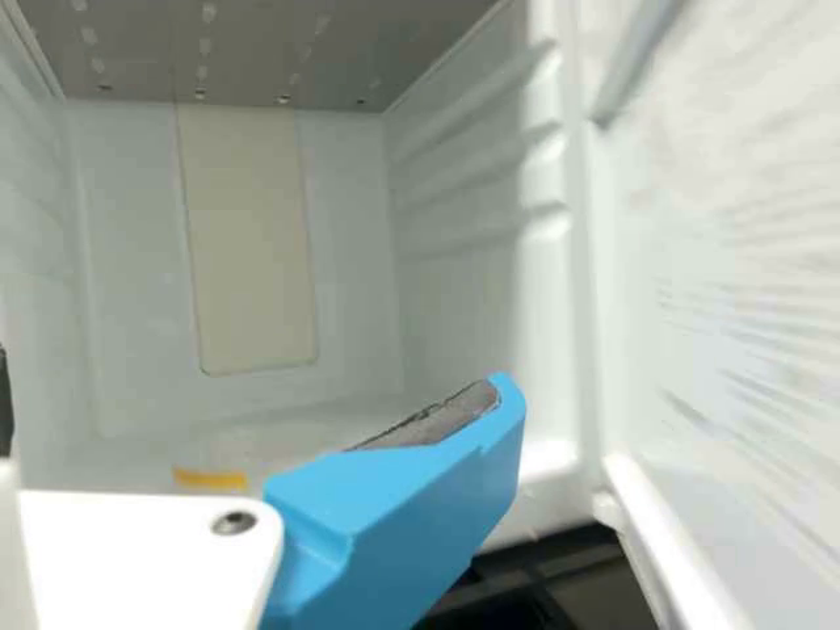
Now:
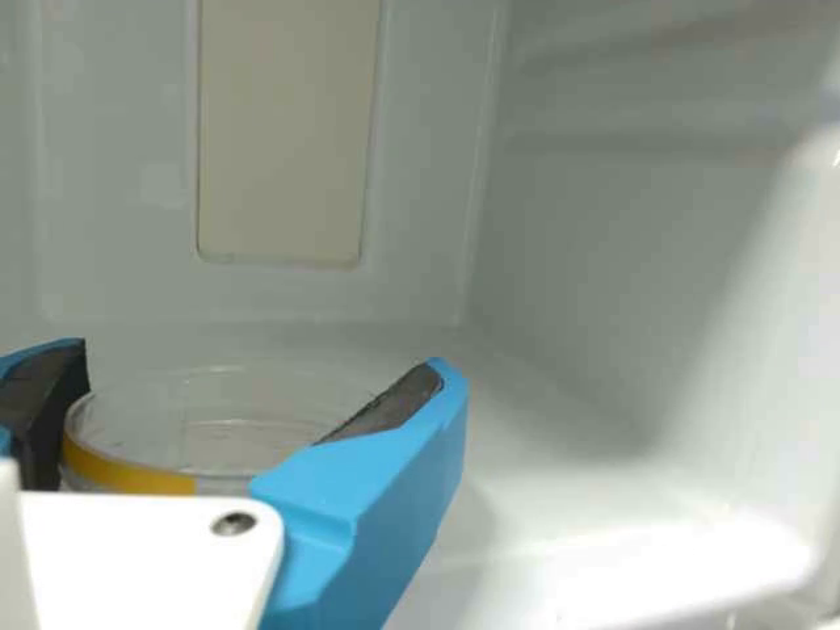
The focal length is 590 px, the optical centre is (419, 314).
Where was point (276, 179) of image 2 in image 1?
[250, 310]
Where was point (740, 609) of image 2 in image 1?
[532, 487]
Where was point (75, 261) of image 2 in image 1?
[120, 391]
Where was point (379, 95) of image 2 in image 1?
[312, 242]
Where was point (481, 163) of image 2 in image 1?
[391, 273]
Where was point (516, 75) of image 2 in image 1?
[400, 213]
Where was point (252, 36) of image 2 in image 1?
[221, 223]
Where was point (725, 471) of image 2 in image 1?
[536, 423]
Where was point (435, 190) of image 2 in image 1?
[363, 297]
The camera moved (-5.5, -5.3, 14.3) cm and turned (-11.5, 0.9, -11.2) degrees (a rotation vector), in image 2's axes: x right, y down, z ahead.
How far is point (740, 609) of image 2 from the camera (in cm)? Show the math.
Match in image 1: (532, 487)
Lens distortion: small
Without the rotation = (532, 487) rotated by (11.5, -0.9, 11.2) degrees = (495, 381)
Parallax in x = 495 - 740 = -245 px
Pixels from centre = 495 - 419 = 76 px
Depth = (focal length · move right - pixels from centre · move ahead) / parallax = (590 · (-5.5) - 76 · 14.3) / (-245) = (-3245 - 1086.8) / (-245) = -4331.8 / (-245) = 17.7 cm
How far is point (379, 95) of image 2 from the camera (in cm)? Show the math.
Match in image 1: (312, 242)
Lens distortion: small
Without the rotation = (312, 242) rotated by (11.5, -0.9, 11.2) degrees = (326, 96)
Parallax in x = 326 - 379 = -53 px
Pixels from centre = 326 - 419 = -93 px
Depth = (focal length · move right - pixels from centre · move ahead) / parallax = (590 · (-5.5) - (-93) · 14.3) / (-53) = (-3245 - (-1329.9)) / (-53) = -1915.1 / (-53) = 36.1 cm
